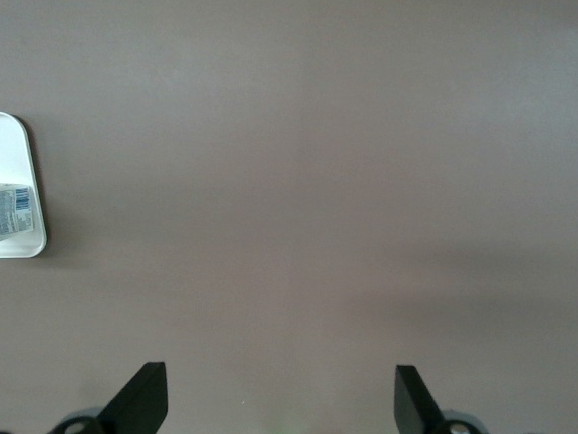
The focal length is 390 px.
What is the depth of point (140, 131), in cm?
56.7
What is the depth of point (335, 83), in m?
0.543
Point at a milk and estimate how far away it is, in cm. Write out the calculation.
Position in the image: (6, 216)
Edge pixels: (10, 185), (10, 235)
Apparent size = 235 - 185 = 50 px
Actual size ≈ 7.3 cm
Depth = focal length * actual size / apparent size = 390 * 7.3 / 50 = 56.9 cm
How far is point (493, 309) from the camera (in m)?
0.611
